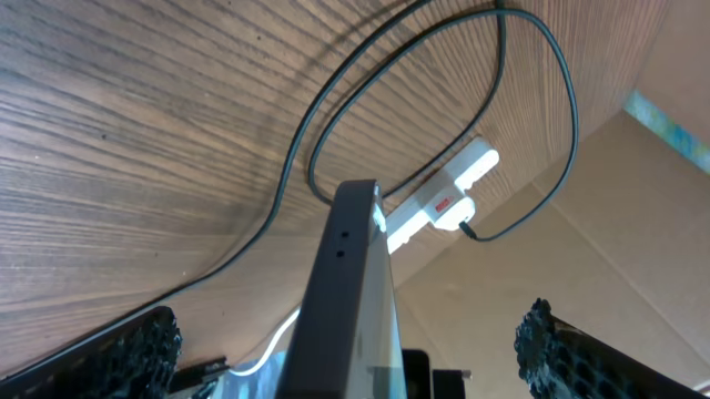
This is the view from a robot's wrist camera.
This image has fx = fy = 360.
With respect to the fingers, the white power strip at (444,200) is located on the right.
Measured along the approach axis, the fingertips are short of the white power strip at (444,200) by 292mm.
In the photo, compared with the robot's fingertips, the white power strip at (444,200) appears higher.
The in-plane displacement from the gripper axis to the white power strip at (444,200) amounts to 99mm to the right and 106mm down.
